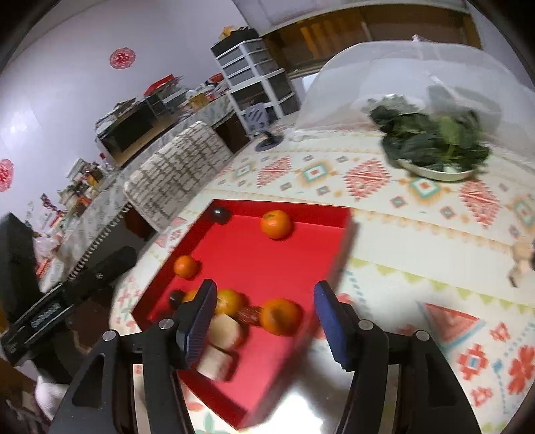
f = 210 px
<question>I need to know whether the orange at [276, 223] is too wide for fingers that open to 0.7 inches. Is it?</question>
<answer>Yes</answer>
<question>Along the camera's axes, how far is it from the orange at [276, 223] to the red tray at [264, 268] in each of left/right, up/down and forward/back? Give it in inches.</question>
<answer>Left: 0.5 inches / down: 2.1 inches / back: 0.2 inches</answer>
